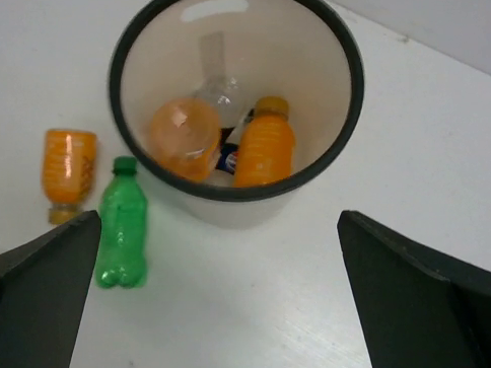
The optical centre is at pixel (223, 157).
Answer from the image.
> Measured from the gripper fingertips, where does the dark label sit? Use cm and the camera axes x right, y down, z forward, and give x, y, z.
(1.1, -2.4, 31.9)
